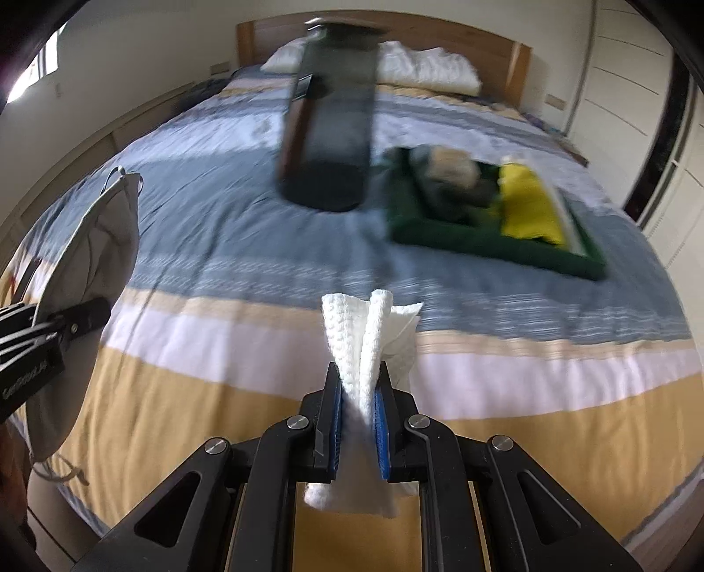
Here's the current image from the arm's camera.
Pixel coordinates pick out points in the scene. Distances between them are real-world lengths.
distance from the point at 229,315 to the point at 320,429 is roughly 0.20 metres
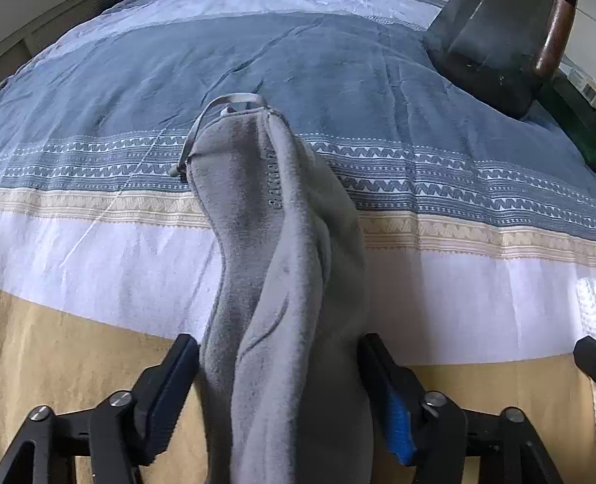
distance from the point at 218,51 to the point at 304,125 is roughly 0.15 metres
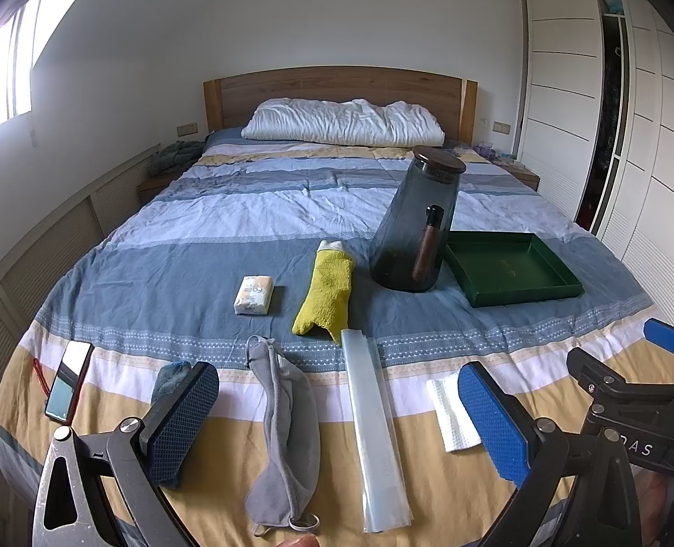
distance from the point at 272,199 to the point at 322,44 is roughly 1.38 metres
